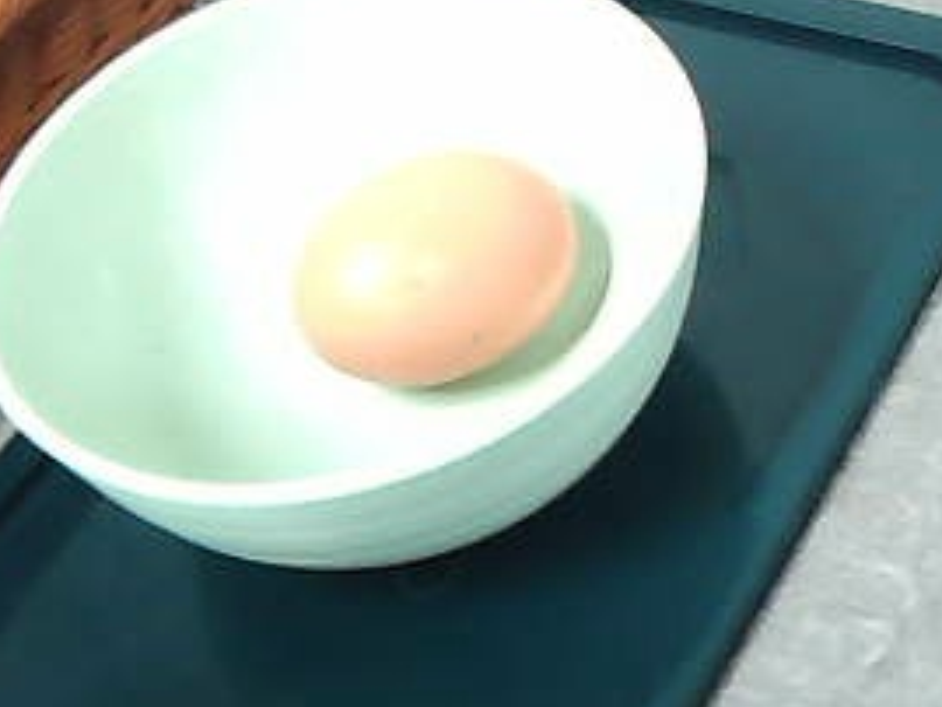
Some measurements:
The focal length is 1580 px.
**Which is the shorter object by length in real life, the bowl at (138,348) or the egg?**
The egg.

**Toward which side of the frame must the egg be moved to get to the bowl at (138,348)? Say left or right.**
Left.

